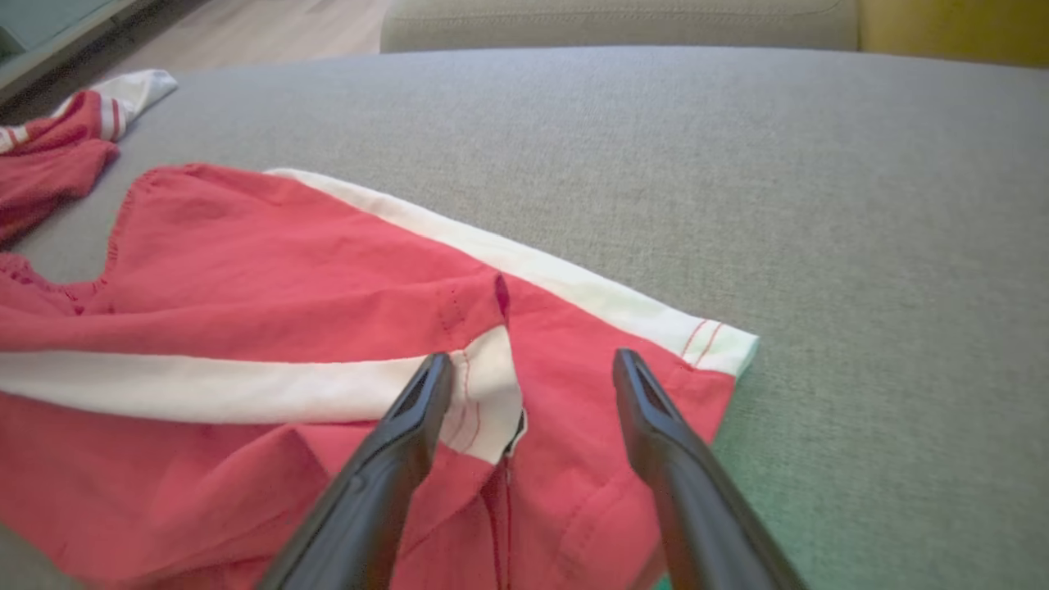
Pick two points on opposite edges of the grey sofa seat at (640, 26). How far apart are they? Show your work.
Physical size ~ 52.8 cm
Endpoints: (383, 26), (857, 26)
Size in the image = 857 - 383 = 474 px
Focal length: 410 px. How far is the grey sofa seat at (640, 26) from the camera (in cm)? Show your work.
Depth = focal length * physical size / size in the image = 410 * 52.8 / 474 = 45.7 cm
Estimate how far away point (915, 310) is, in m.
0.133
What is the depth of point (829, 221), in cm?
15.6
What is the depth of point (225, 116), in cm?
29.5
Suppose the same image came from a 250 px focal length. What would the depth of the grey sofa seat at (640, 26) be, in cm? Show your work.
Depth = focal length * physical size / size in the image = 250 * 52.8 / 474 = 27.8 cm
